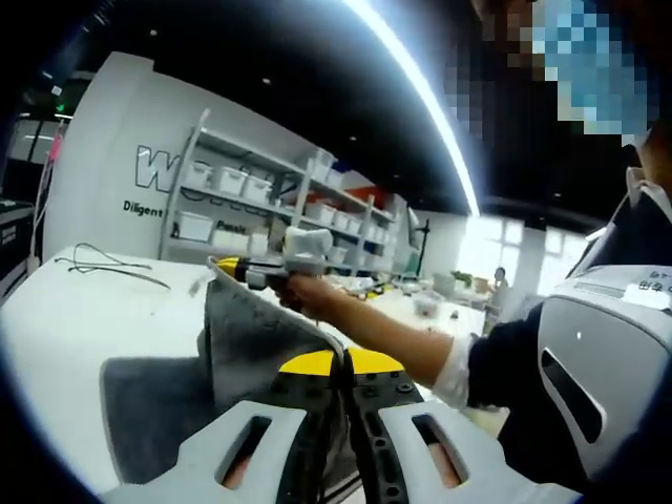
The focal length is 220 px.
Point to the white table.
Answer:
(64, 326)

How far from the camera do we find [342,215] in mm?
3454

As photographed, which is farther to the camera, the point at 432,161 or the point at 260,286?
the point at 432,161

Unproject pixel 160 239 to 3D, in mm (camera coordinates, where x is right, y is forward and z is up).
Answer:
(-2089, 1953, 128)

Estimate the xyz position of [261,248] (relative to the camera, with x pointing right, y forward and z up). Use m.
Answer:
(-1.015, 2.751, 0.034)

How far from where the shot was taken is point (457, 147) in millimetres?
2387

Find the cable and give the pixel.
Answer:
(105, 261)

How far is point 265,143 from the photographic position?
9.216ft

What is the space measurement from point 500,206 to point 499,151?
7.421 ft

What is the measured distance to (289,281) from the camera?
1.122 feet

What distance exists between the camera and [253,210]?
9.521 ft

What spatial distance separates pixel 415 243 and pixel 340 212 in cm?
155.4

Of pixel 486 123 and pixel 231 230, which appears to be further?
pixel 231 230

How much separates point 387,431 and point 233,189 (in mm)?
2355

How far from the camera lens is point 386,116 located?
8.038ft

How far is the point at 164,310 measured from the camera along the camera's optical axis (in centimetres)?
42.5

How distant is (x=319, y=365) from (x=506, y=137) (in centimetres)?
325.6

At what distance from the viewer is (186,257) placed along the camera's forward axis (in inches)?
85.84

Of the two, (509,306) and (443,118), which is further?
(509,306)

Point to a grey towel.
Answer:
(247, 341)
